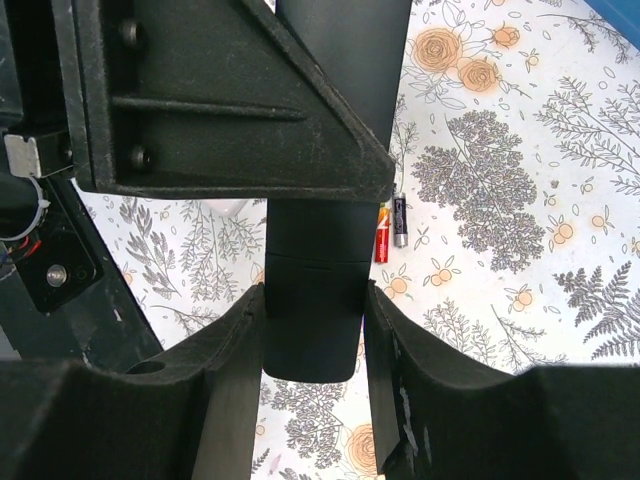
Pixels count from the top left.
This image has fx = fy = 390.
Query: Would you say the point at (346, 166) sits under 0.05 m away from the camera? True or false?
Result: False.
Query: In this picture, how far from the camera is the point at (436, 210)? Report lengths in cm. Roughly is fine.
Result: It's roughly 31 cm from the lens.
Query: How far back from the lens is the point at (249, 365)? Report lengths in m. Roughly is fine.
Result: About 0.10 m from the camera.
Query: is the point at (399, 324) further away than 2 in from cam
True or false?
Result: True.
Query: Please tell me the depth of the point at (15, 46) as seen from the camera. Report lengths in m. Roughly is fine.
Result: Somewhere near 0.08 m.
